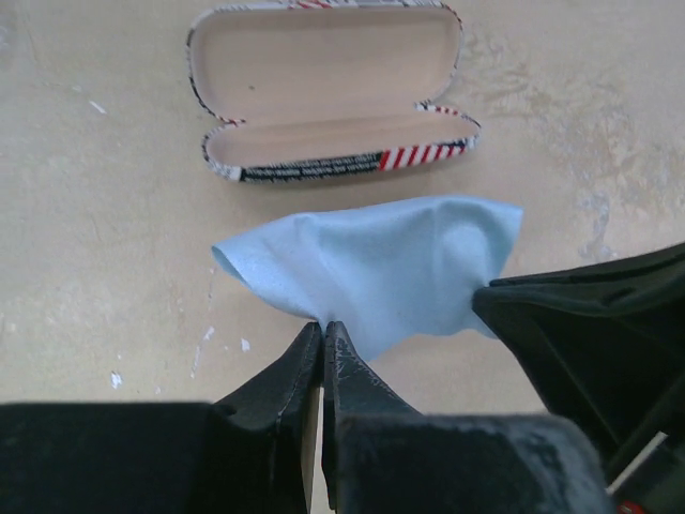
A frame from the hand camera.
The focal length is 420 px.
**How distant is pixel (313, 155) from pixel (520, 372)?
1: 197.1 cm
2: 93.4 cm
3: 44.3 cm
4: 21.0 cm**
4: 21.0 cm

**What depth would a depth sensor at the camera report for pixel (654, 197)?
1: 124.1 cm
2: 64.8 cm
3: 33.9 cm**
3: 33.9 cm

**Can you tell how far pixel (610, 293) is from the camera?
1: 11.3 cm
2: 51.4 cm
3: 24.1 cm**
1: 11.3 cm

**Which one is closer up, pixel (132, 288) or pixel (623, 427)?
1: pixel (132, 288)
2: pixel (623, 427)**
2: pixel (623, 427)

